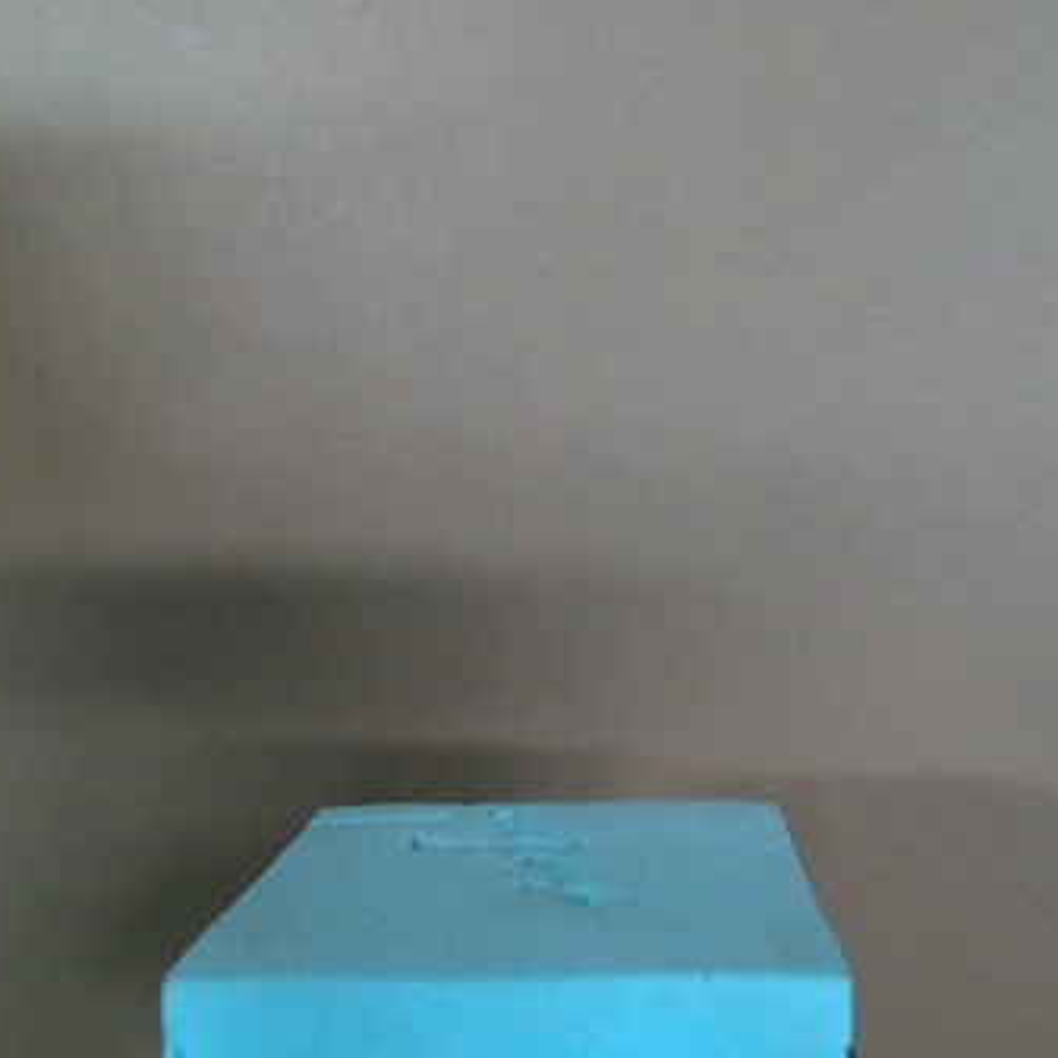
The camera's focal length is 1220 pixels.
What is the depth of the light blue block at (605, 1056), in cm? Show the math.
Physical span ≈ 6.1 cm
Opposite edges: (168, 1056), (848, 1056)
Apparent span = 848 − 168 = 680 px
Distance = focal length × physical span / apparent span = 1220 × 6.1 / 680 = 10.9 cm
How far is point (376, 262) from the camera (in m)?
0.245
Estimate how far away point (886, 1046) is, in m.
0.245
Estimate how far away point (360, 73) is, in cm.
24.2
